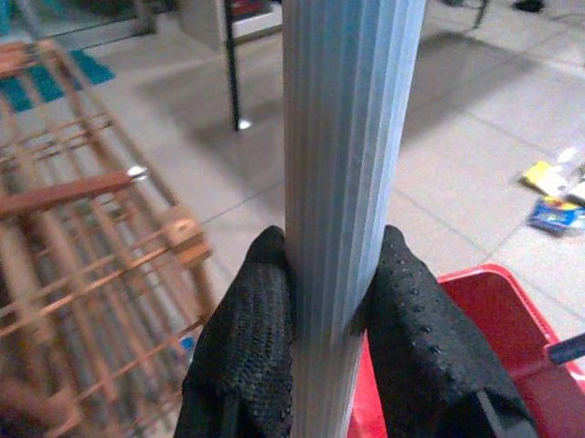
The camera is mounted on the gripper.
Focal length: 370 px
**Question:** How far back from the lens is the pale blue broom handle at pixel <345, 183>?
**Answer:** ~65mm

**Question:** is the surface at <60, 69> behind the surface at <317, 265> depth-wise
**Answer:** yep

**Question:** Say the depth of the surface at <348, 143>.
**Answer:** ~62mm

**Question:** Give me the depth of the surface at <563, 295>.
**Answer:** ~894mm

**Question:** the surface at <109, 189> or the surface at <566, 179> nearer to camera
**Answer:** the surface at <109, 189>

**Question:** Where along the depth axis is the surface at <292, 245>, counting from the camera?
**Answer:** ~76mm

